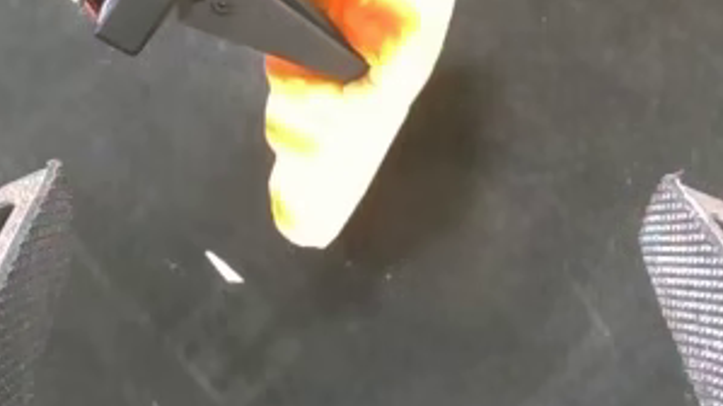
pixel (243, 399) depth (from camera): 329 millimeters
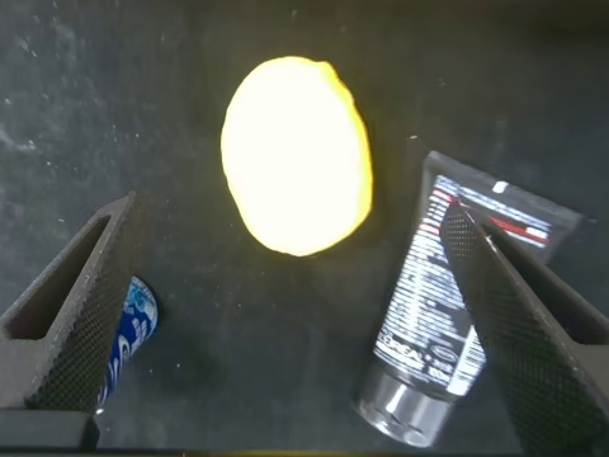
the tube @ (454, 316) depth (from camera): 191 millimeters
